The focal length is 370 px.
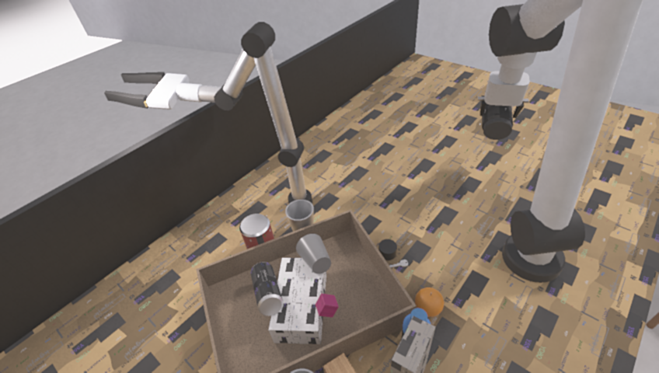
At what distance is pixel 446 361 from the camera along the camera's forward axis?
74.4cm

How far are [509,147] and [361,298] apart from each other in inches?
28.53

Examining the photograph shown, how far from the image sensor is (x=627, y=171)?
108.4 cm

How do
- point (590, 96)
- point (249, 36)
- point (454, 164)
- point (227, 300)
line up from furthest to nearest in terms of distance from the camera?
point (454, 164), point (227, 300), point (249, 36), point (590, 96)

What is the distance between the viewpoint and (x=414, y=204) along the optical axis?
1056mm

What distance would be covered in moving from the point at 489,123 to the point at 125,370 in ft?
3.303

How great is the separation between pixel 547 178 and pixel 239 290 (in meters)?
0.715

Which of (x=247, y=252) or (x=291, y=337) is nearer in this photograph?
(x=291, y=337)

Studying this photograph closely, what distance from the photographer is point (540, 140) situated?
121.7cm

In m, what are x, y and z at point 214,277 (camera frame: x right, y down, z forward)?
(-0.279, 0.221, 0.899)

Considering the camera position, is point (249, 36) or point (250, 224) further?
point (250, 224)

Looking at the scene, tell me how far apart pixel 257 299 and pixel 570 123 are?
26.58 inches

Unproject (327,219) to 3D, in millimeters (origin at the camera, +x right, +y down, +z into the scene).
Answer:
(-5, 84, 942)

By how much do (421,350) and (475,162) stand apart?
736mm

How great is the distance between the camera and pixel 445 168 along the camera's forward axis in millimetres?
1156

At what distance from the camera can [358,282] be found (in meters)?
0.886

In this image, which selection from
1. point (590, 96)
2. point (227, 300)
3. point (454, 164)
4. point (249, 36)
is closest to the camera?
point (590, 96)

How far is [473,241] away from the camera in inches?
37.37

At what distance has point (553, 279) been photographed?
33.40 inches

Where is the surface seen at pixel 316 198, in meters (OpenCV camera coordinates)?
(-0.038, 0.036, 1.104)

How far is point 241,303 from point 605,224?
936mm

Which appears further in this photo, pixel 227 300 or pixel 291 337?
pixel 227 300

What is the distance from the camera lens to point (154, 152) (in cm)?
92.7
